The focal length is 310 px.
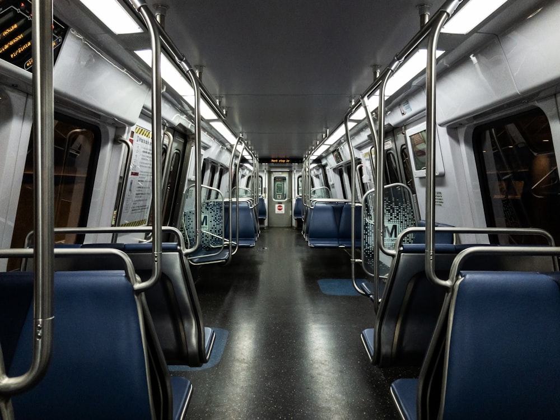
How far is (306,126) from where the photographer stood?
5176 mm

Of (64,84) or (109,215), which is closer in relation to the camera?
(64,84)

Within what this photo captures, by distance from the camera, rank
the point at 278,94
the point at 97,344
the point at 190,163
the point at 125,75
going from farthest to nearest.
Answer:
the point at 190,163 > the point at 278,94 > the point at 125,75 > the point at 97,344

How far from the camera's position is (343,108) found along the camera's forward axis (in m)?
4.05

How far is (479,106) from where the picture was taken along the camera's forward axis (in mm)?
2461

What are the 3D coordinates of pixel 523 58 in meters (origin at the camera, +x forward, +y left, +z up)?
(1.90, -1.47, 0.92)

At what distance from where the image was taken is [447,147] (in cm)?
321

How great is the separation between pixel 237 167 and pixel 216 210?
75 centimetres

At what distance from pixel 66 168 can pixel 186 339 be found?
72.8 inches

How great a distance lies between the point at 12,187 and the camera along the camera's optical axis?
6.27 ft

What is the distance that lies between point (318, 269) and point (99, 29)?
15.6 ft

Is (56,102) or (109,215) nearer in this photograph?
(56,102)

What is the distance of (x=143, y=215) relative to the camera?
12.8 ft

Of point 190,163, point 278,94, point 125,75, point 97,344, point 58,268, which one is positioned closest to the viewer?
point 97,344

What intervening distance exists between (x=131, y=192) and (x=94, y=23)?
1898mm

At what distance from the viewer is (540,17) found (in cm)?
172

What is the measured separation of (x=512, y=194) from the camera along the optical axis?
9.00ft

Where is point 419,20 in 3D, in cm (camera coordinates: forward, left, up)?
(198, -88, 119)

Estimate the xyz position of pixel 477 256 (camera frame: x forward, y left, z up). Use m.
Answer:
(1.71, -1.07, -0.25)

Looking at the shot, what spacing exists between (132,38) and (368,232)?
2.98 metres

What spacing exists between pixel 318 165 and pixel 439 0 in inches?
381

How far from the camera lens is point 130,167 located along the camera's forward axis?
313 cm

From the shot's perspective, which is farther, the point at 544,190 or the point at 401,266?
the point at 544,190
